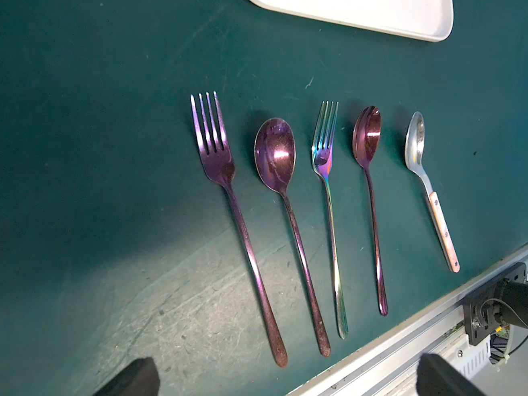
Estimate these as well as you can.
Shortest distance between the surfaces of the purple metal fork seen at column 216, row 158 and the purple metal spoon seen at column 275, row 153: 15 mm
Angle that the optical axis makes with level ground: 64°
